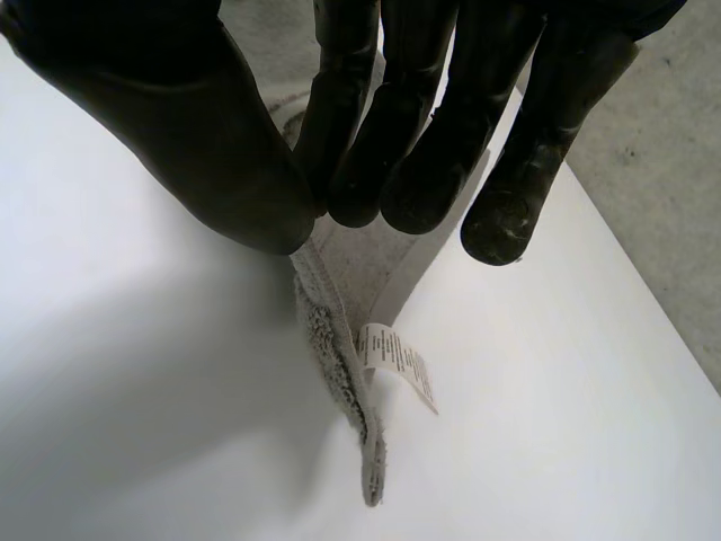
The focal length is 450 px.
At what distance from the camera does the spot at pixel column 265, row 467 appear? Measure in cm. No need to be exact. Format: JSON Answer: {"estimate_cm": 20}
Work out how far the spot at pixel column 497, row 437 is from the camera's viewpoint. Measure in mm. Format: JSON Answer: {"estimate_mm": 306}
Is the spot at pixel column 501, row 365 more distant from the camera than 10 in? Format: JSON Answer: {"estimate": true}
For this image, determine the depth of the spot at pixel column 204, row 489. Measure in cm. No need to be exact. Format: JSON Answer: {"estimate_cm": 18}
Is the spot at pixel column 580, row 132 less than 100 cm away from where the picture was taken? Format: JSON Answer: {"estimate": true}
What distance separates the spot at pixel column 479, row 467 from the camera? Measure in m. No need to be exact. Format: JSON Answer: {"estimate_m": 0.28}
